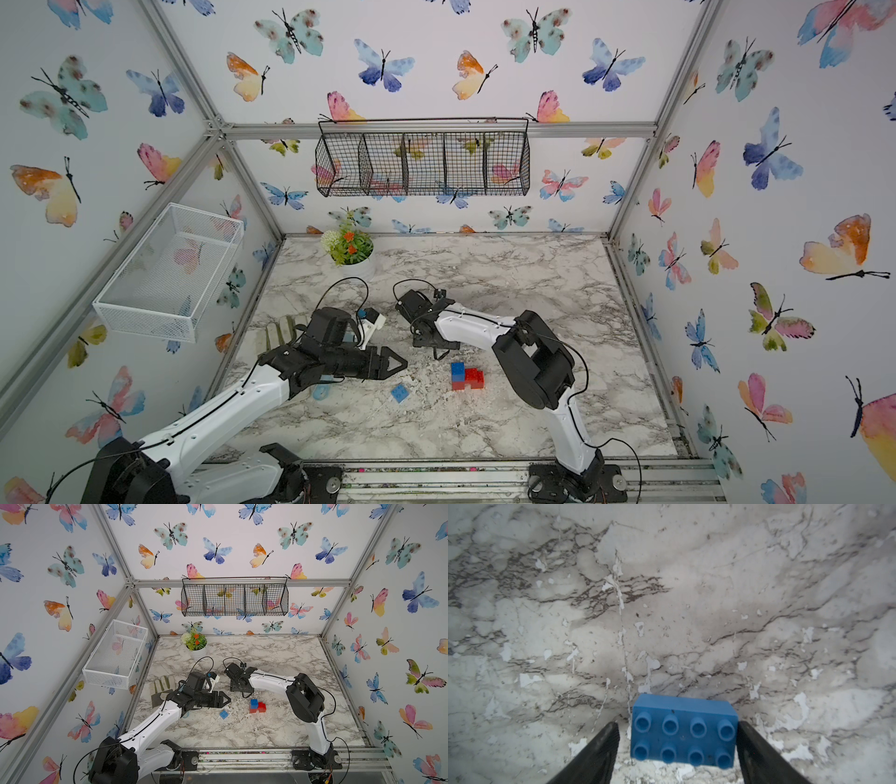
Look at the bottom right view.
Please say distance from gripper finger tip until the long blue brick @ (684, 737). 0.7 cm
